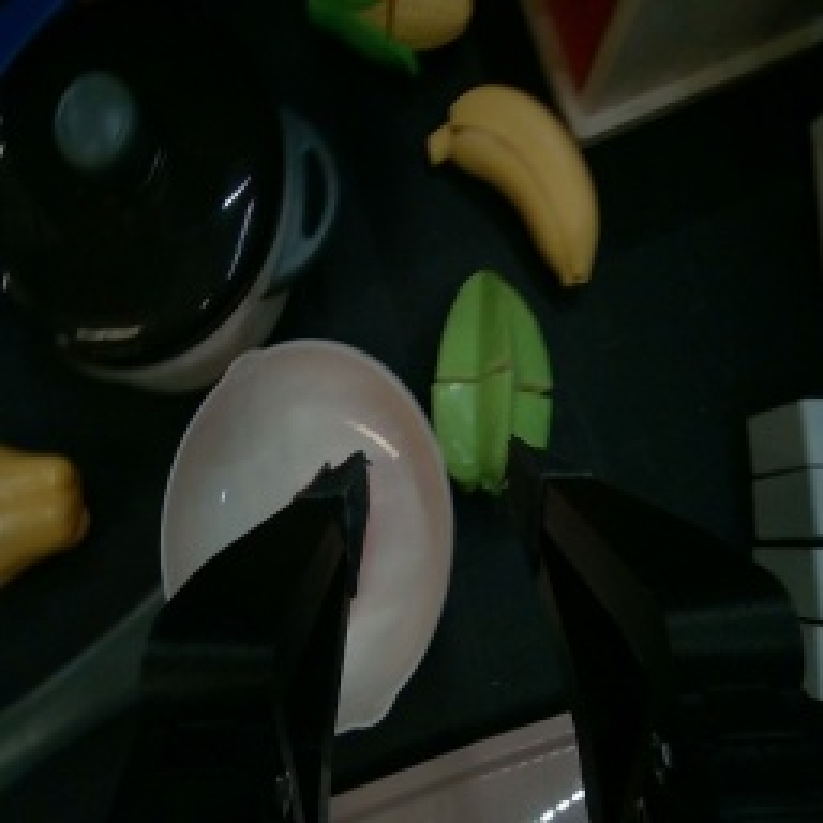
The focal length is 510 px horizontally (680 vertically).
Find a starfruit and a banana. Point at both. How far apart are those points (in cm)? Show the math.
Starfruit: at (496, 377), depth ≈ 20.2 cm
Banana: at (532, 178), depth ≈ 23.3 cm
Gap across the image ≈ 7.4 cm
Depth gap = 23.3 − 20.2 = 3.1 cm
Straight-line distance = √(gap across the image² + depth gap²) = √(7.4² + 3.1²) = 8.0 cm
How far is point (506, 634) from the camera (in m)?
0.229
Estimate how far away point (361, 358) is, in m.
0.209
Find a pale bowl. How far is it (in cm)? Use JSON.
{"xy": [284, 438], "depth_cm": 23.0}
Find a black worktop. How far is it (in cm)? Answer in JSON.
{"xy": [692, 290], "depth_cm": 25.3}
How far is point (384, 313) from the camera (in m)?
0.249
